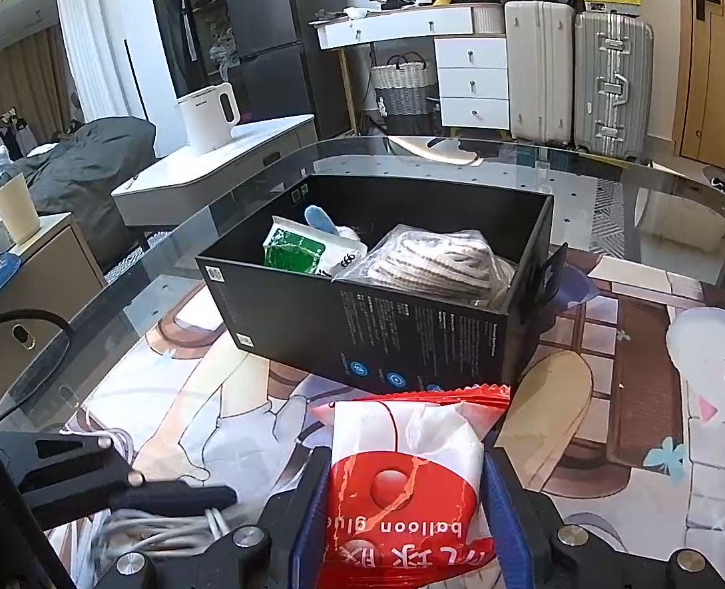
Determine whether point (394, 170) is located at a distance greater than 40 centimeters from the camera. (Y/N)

Y.

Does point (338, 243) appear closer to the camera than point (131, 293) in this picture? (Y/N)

Y.

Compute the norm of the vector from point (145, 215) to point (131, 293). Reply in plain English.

The Euclidean distance from point (145, 215) to point (131, 293) measures 100.5 centimeters.

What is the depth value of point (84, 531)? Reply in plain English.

Looking through the camera, point (84, 531) is about 16.6 centimeters away.

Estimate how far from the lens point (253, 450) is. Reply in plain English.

Point (253, 450) appears at a camera distance of 19.9 centimeters.

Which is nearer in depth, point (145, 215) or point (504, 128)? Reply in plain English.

Depth-wise, of point (145, 215) and point (504, 128), the nearer is point (145, 215).

